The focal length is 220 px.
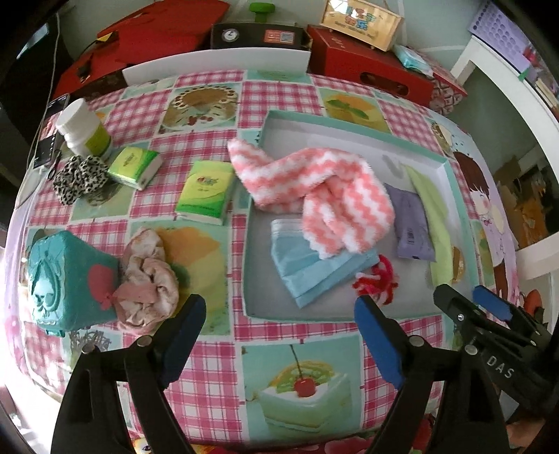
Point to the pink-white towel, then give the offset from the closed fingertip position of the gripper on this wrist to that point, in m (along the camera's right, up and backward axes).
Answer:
(314, 196), offset (0.033, 0.075, -0.060)

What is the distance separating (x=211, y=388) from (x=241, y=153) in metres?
0.221

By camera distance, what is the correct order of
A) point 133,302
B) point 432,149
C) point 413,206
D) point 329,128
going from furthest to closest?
point 432,149, point 329,128, point 413,206, point 133,302

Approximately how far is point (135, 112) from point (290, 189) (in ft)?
1.005

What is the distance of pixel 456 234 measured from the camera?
237mm

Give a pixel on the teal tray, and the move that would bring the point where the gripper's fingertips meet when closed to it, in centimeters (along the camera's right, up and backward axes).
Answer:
[451, 182], offset (27.2, 12.6, -11.7)

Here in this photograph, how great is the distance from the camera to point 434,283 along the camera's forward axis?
203 mm

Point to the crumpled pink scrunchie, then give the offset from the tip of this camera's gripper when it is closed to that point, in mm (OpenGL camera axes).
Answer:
(147, 279), offset (-119, -1, -36)

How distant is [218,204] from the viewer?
191 millimetres

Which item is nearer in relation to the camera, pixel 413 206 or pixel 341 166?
pixel 341 166

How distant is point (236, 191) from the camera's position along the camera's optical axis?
0.222 meters

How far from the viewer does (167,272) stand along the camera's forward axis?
0.558ft

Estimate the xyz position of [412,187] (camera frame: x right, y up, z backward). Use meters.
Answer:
(0.188, 0.074, -0.251)

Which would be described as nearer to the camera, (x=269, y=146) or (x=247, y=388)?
(x=247, y=388)

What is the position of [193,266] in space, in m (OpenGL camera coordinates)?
(-0.082, -0.026, -0.193)

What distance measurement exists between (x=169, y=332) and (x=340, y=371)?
168mm

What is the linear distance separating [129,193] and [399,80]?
617mm

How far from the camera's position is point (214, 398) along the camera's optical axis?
0.154 meters

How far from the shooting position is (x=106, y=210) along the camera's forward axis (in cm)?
20.0

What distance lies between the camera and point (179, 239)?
0.200 m
